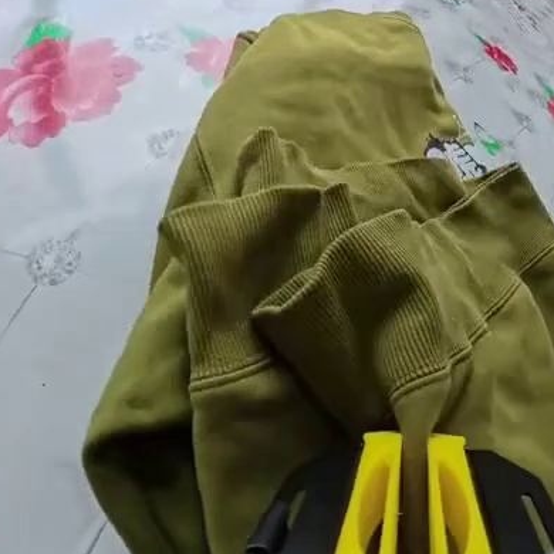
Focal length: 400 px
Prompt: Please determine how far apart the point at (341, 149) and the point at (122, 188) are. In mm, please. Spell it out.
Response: One hundred fifty-four millimetres

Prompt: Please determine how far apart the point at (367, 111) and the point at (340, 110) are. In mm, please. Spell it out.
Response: Thirty millimetres

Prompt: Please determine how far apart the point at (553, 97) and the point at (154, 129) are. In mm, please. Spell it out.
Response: Six hundred ninety-seven millimetres

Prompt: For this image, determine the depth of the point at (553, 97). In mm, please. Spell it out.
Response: Six hundred thirty-one millimetres

